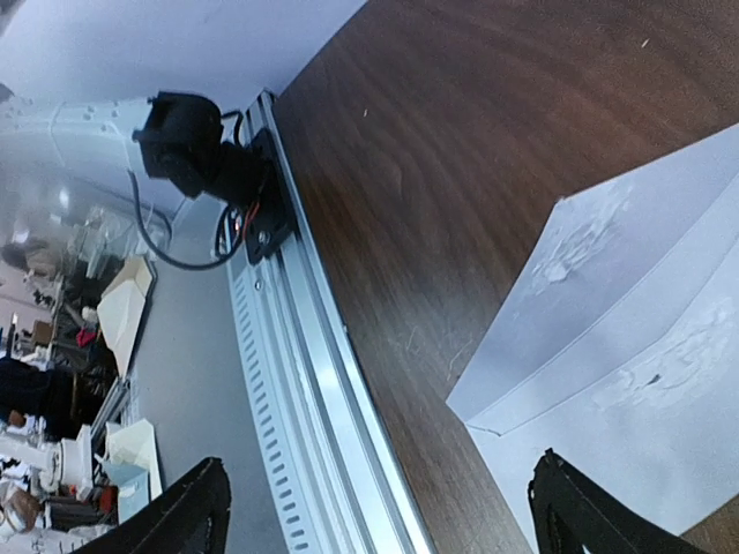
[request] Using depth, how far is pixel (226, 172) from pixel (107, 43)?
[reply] 12.5 inches
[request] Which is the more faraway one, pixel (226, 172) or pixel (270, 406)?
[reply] pixel (226, 172)
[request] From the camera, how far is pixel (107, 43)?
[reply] 15.6 inches
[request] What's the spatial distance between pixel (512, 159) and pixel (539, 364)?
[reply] 4.9 inches
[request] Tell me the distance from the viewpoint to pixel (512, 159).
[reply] 9.0 inches
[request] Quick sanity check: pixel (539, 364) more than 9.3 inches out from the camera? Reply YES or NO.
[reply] NO
